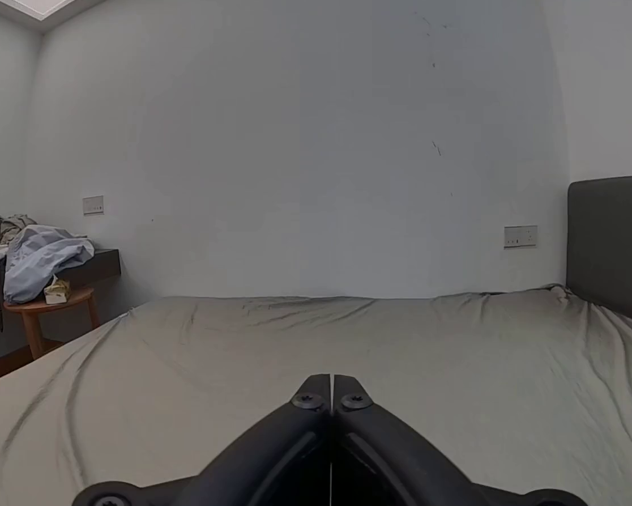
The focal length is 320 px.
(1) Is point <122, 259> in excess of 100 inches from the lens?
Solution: Nope.
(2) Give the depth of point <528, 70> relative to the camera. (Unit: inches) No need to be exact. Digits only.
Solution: 45
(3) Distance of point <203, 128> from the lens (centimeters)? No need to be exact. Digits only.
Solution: 138
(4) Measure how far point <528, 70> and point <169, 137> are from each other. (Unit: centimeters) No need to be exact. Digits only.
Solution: 177
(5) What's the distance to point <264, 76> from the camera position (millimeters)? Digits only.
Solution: 1312
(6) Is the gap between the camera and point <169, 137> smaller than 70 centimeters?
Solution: Nope.
